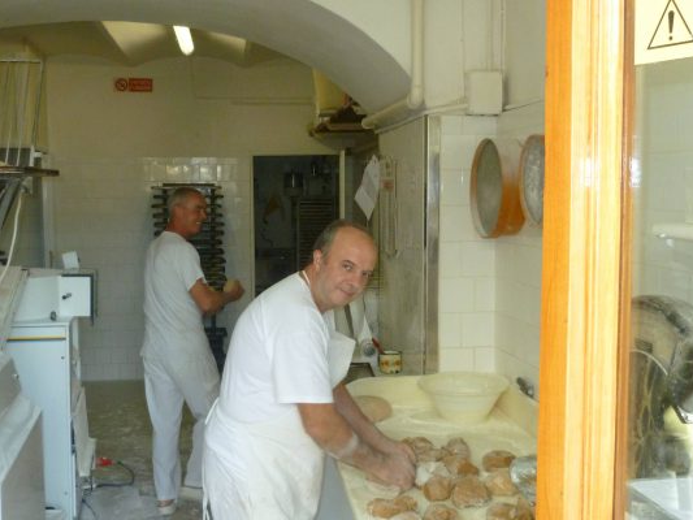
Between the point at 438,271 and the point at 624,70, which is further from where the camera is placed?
the point at 438,271

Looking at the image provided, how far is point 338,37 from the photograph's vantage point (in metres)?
3.31

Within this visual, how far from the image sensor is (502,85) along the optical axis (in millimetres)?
3013

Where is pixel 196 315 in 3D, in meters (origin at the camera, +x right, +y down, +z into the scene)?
(-0.80, 0.30, 4.20)

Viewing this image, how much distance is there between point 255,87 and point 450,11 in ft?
13.1

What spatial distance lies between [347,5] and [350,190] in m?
2.58

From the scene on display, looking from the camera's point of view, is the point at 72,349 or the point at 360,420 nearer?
the point at 360,420

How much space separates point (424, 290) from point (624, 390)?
2421 millimetres

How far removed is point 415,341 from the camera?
3.37 meters

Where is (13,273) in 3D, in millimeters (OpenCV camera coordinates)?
(-1534, 63, 3603)

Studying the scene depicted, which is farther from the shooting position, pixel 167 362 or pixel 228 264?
pixel 228 264

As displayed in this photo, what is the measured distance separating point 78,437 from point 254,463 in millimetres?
1757

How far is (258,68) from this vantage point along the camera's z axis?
6.81 meters

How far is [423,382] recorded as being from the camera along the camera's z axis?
3.04 m

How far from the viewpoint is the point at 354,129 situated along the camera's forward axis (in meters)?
5.07

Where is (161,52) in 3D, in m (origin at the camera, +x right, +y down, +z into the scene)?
(-1.53, -1.72, 6.49)

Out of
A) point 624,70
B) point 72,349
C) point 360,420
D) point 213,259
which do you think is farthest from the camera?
point 213,259

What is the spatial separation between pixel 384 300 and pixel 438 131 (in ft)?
3.91

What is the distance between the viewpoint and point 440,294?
3166 millimetres

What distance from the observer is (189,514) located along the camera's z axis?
13.9 ft

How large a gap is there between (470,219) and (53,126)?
15.2 ft

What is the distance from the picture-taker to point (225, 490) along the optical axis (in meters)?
2.41

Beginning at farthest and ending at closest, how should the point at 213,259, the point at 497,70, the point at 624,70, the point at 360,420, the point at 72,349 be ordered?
1. the point at 213,259
2. the point at 72,349
3. the point at 497,70
4. the point at 360,420
5. the point at 624,70
